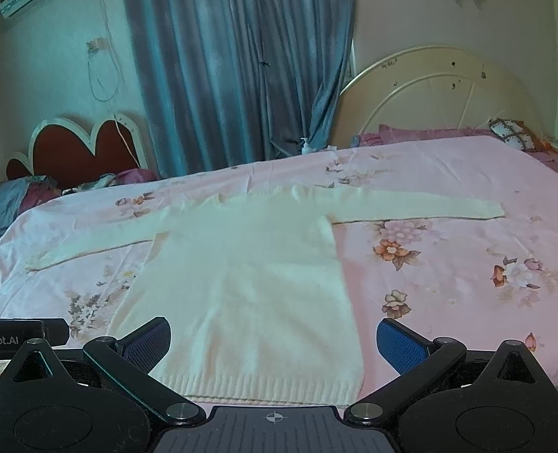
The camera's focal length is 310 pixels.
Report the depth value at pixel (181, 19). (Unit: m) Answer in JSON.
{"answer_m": 1.53}
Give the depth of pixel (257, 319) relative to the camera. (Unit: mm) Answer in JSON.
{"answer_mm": 405}
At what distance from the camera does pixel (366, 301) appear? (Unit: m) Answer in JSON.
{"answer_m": 0.41}
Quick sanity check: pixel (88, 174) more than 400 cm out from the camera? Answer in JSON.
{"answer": false}
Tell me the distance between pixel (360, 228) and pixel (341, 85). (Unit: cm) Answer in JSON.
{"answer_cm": 151}
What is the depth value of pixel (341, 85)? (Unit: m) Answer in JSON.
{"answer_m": 1.78}
